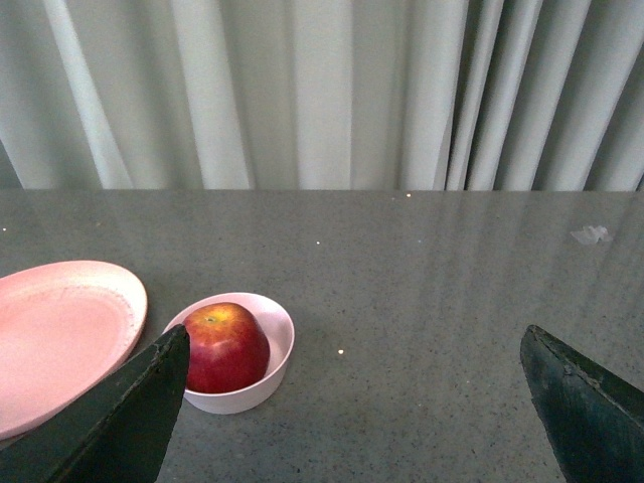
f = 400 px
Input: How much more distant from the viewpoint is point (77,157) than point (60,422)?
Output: 660 mm.
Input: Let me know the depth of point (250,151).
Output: 703 mm.
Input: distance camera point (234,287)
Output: 492 mm.
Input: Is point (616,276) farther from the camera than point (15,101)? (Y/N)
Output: N.
